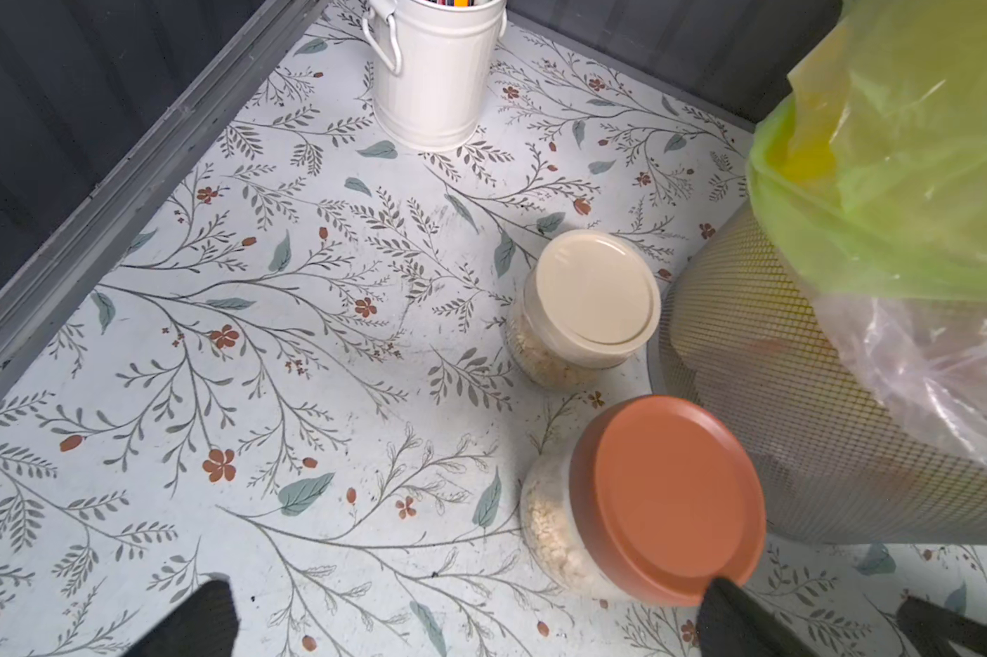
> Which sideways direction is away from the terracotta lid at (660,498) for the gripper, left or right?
left
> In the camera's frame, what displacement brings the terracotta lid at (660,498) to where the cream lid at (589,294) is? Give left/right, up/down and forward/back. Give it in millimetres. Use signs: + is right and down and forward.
[-9, -86, +78]
